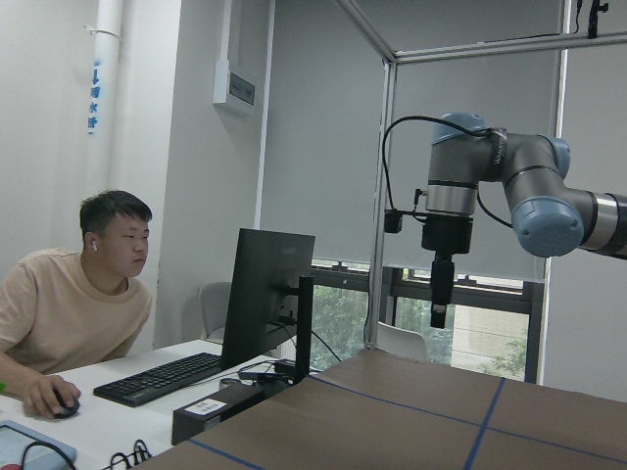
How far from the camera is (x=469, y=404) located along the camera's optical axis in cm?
100.8

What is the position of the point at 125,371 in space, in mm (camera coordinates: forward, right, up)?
(1310, -541, -388)

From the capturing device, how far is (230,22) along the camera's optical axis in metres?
2.542

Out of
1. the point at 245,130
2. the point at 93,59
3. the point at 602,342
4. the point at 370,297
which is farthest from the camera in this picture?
the point at 245,130

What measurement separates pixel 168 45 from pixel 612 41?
190.4cm

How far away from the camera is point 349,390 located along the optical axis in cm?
102.9

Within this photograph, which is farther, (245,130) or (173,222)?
(245,130)

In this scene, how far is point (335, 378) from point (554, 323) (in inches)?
64.84

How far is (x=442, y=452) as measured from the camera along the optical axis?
0.765 meters

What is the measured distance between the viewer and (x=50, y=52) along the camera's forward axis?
228.2cm

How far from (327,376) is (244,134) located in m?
1.986

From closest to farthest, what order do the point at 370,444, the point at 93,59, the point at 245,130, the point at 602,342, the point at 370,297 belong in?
the point at 370,444
the point at 370,297
the point at 602,342
the point at 93,59
the point at 245,130

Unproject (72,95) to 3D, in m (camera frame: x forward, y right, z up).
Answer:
(2.362, -1.257, 0.737)

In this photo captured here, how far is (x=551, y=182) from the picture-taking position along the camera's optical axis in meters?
0.614

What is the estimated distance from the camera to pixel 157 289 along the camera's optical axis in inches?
88.63

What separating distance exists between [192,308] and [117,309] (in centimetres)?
108.2

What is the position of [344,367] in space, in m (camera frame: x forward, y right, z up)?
(1.198, 0.081, -0.345)

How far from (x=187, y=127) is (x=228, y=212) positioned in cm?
57.1

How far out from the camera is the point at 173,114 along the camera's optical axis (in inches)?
88.84

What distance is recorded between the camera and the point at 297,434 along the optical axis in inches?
30.84

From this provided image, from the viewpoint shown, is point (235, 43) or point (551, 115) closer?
point (551, 115)

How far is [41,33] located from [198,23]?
76.4 cm

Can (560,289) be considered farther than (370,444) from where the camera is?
Yes
